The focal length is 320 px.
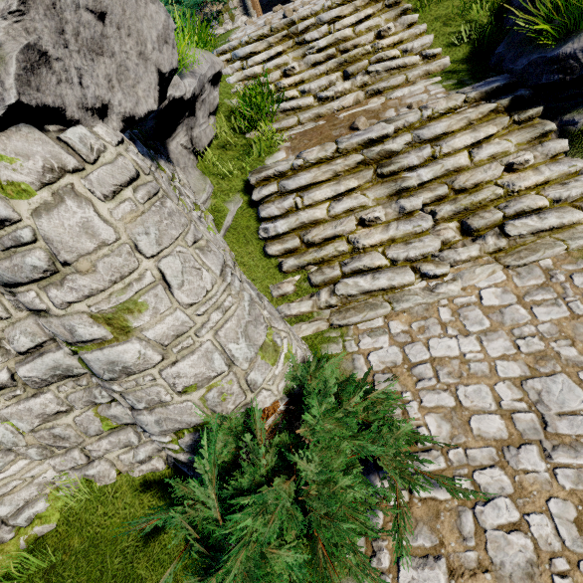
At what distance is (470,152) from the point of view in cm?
507

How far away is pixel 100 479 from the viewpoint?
365 centimetres

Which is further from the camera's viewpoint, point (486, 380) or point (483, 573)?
point (486, 380)

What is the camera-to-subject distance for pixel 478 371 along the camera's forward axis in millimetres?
3592

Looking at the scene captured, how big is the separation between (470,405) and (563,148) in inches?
165

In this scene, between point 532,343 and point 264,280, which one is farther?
point 264,280

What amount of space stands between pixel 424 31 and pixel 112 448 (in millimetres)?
9244

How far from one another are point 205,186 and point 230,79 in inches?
136

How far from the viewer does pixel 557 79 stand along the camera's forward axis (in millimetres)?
4611

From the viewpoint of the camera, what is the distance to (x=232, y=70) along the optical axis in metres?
7.70

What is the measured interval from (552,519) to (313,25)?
9652 mm

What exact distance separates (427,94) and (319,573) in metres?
7.28

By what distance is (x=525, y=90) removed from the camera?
5181 millimetres

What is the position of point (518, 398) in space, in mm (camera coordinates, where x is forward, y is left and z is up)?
(3279, -2420, -1140)

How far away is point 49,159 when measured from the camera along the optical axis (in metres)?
2.30

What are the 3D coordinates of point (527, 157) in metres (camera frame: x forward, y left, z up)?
(4.71, -3.55, 2.00)

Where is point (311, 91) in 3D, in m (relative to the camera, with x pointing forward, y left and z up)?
(6.95, -0.45, 4.30)

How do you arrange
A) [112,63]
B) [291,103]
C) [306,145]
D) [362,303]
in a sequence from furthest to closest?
[291,103], [306,145], [362,303], [112,63]

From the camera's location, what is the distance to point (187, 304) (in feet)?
9.29

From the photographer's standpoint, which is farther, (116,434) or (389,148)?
(389,148)

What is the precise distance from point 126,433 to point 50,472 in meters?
1.02

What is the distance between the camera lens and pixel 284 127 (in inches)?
267

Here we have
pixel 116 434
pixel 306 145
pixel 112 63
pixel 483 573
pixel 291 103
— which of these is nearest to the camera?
pixel 483 573
